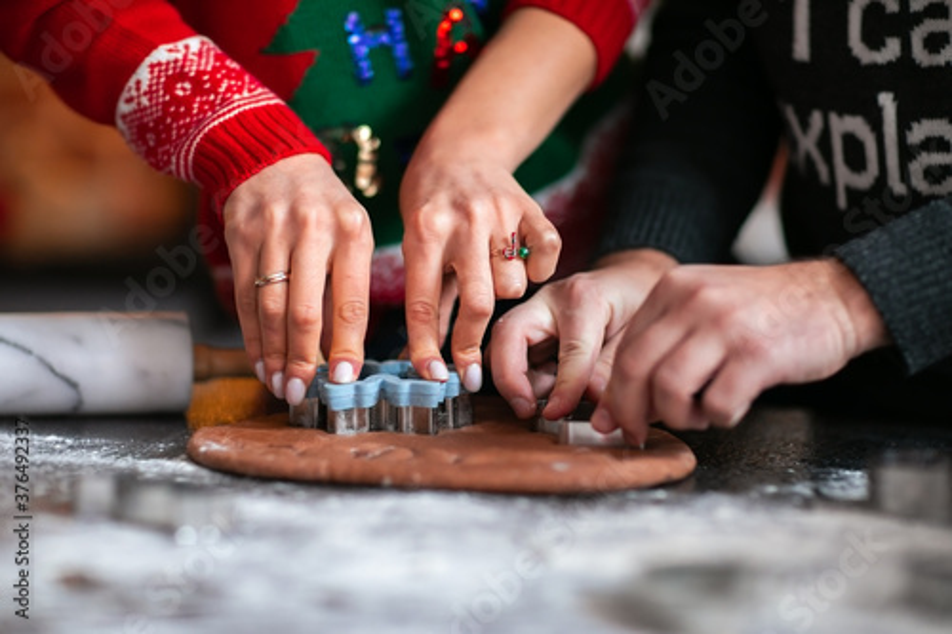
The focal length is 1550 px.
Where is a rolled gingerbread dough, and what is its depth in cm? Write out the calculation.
Position in the image: (431, 455)
Edge pixels: (191, 440), (694, 467)
Size in pixels = √((694 − 191)² + (467 − 440)²) = 504 px
Actual size ≈ 24.4 cm
Distance = focal length × actual size ÷ size in pixels = 1550 × 24.4 ÷ 504 = 75.0 cm
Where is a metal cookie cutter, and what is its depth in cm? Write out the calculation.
Position in the image: (383, 402)
Edge pixels: (292, 408), (469, 400)
Size in pixels = √((469 − 292)² + (408 − 400)²) = 177 px
Actual size ≈ 9.2 cm
Distance = focal length × actual size ÷ size in pixels = 1550 × 9.2 ÷ 177 = 80.6 cm
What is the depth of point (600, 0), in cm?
96.7
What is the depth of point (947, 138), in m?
0.888
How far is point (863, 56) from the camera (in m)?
0.916
